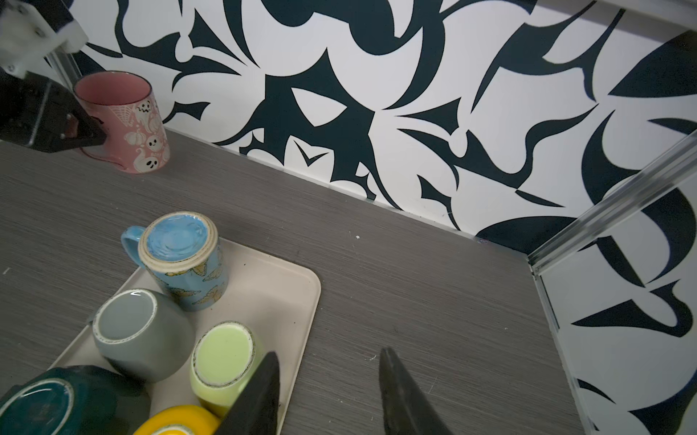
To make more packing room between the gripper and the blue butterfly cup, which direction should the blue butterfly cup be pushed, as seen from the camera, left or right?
left
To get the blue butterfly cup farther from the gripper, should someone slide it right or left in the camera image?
left
